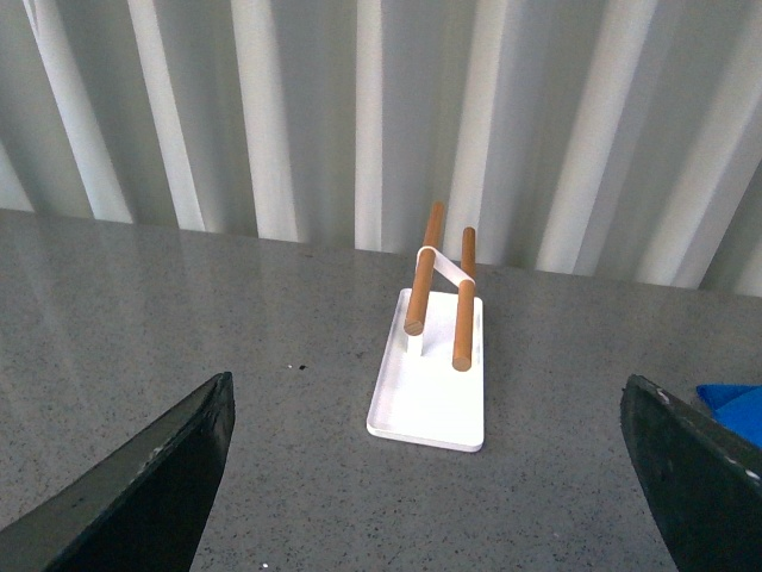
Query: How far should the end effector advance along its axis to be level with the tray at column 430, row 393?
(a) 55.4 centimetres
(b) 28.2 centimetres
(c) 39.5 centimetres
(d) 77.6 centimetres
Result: (b)
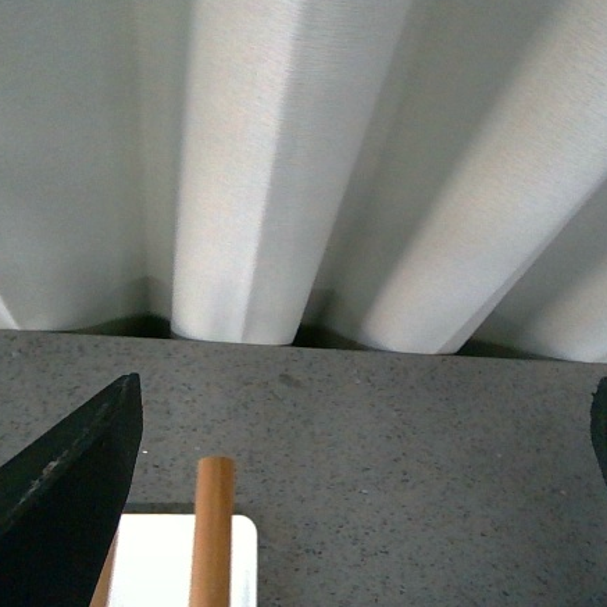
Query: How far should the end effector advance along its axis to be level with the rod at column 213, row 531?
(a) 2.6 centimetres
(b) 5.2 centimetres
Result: (b)
